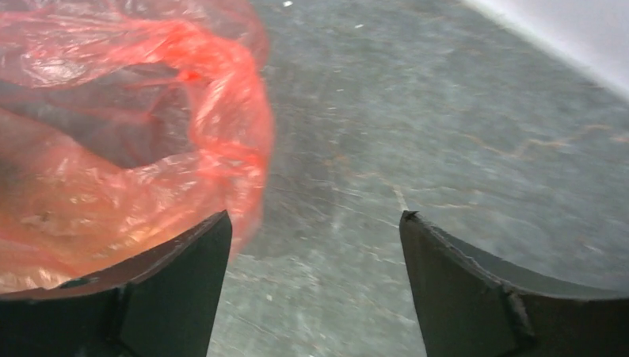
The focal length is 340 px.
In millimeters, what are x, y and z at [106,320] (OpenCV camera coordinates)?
(-38, 26, 62)

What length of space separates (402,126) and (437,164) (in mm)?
65

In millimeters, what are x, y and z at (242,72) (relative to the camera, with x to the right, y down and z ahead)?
(-40, -59, 191)

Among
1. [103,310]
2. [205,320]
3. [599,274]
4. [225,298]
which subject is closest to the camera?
[103,310]

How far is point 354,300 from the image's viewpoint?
0.39m

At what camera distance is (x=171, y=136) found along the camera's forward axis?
0.39 m

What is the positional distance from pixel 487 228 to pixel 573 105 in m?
0.23

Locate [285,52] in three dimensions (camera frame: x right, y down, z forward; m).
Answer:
(-0.036, -0.158, 0.433)

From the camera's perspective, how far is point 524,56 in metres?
0.47

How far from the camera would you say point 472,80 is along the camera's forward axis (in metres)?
0.46

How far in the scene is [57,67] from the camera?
39.0 centimetres

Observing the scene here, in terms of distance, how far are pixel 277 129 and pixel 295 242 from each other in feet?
0.44

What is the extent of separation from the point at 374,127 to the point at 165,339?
375 mm

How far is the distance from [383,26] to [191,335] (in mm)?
452

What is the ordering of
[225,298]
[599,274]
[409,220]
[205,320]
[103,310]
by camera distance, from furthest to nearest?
[599,274] → [225,298] → [409,220] → [205,320] → [103,310]

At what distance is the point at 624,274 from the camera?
16.96 inches

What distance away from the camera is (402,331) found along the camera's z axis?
38.6cm

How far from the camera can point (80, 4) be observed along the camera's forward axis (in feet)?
1.33

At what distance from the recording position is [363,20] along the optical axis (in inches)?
17.90

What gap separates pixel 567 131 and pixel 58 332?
0.57 metres

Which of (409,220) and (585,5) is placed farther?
(585,5)

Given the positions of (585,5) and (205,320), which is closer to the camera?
(205,320)
